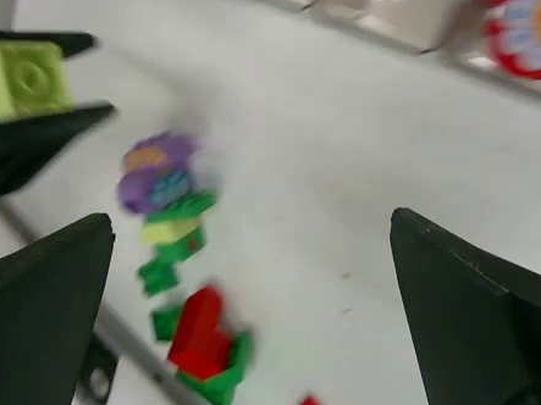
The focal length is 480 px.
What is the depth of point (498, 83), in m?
0.283
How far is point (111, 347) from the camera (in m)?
0.537
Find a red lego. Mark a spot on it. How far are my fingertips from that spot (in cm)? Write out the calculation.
Where the fingertips would meet: pixel (250, 221), depth ≈ 14.9 cm
Red lego: pixel (198, 353), depth ≈ 38.6 cm
Ahead = object depth - fingertip depth = 38.6 - 14.9 = 23.7 cm
Right of the fingertips ≈ -5.0 cm
Down from the fingertips ≈ 13.7 cm
Straight-line distance = √(ahead² + right² + down²) = √(23.7² + (-5.0)² + 13.7²) = 27.8 cm
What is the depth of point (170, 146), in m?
0.393
